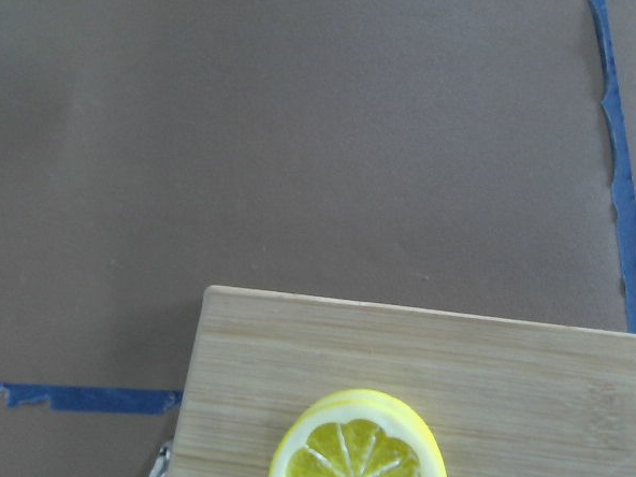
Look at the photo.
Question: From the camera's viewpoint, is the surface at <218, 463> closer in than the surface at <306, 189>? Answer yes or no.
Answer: Yes.

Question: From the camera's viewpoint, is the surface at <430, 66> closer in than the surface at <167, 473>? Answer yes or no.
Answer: No.

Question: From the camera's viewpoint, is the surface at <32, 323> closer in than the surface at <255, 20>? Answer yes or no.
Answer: Yes.

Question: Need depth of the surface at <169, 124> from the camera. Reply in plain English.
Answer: I'd estimate 25.0 centimetres.

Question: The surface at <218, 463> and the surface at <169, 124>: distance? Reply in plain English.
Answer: Somewhere around 16.0 centimetres.

